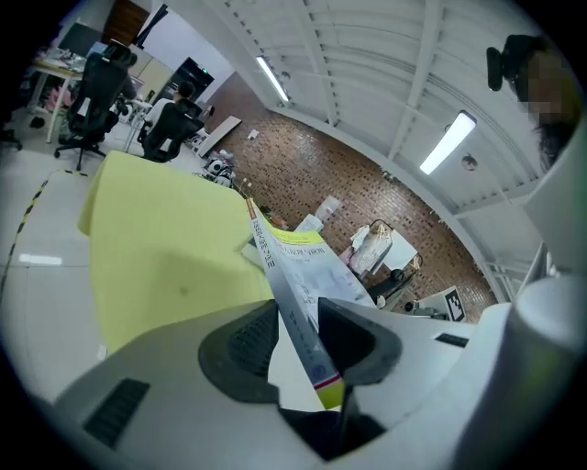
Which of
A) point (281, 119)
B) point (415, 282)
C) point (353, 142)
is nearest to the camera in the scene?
point (415, 282)

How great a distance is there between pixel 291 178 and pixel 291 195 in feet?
1.384

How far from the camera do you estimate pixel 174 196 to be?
295 mm

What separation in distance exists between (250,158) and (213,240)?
394.4cm

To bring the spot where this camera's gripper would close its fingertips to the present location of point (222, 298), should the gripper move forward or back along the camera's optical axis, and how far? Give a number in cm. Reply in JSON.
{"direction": "forward", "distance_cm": 9.3}

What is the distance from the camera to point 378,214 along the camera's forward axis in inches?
94.32

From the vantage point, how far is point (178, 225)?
24.3 cm

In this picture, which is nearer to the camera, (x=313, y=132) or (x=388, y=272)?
(x=388, y=272)

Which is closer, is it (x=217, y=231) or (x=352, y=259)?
(x=217, y=231)

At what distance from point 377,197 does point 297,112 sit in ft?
10.380

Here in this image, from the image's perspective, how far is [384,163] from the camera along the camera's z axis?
2379mm

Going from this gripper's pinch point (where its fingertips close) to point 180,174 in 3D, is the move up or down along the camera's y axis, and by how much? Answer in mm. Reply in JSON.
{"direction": "up", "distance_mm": 271}

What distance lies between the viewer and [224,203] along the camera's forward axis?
1.627 feet

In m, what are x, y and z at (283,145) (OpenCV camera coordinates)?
(-0.307, -2.255, 3.153)

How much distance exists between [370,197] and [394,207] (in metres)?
0.515

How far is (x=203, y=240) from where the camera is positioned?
0.269 metres

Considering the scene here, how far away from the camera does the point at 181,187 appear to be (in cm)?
34.5

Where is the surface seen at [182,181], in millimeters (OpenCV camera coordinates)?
(-387, -182, 377)

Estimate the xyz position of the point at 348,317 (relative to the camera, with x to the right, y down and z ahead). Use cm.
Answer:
(3.4, 5.5, 8.1)

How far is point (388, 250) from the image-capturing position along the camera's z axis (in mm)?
1774

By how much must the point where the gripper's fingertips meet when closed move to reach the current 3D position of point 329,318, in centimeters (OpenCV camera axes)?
(1.6, 0.5, -2.2)

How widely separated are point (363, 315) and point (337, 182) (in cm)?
294.3

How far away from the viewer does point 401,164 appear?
2.264 m

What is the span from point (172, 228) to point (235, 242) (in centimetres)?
15.9

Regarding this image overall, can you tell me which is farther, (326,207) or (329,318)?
(326,207)

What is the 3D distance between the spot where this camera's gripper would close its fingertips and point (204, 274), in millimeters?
196

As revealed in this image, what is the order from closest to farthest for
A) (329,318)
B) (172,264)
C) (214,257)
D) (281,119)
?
(329,318) → (172,264) → (214,257) → (281,119)
